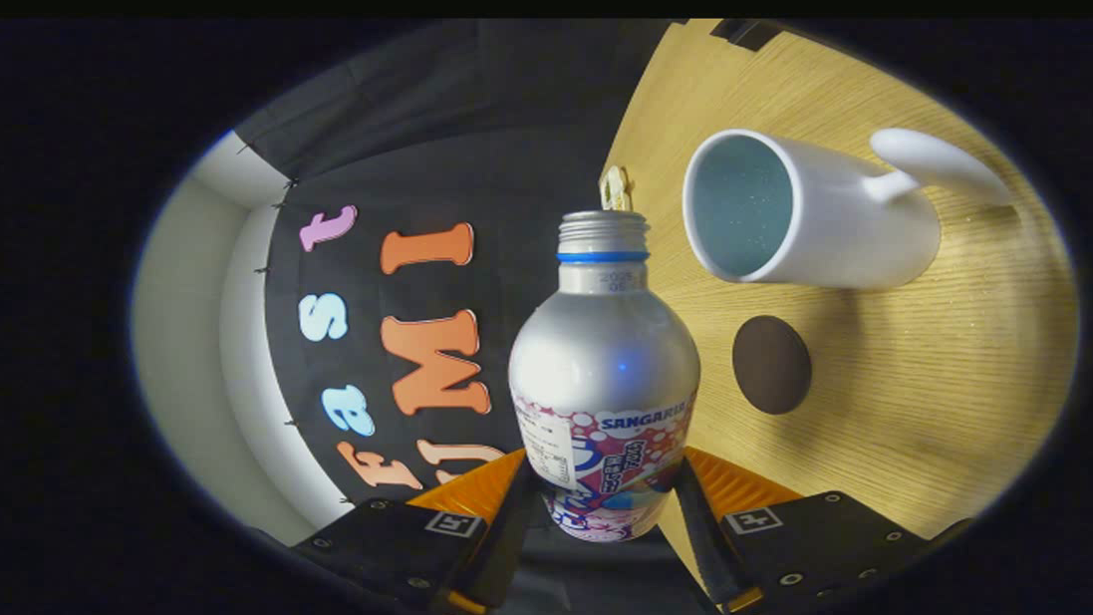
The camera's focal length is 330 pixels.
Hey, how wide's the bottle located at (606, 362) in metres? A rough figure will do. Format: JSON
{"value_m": 0.06}
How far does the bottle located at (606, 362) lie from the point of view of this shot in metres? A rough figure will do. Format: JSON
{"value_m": 0.08}
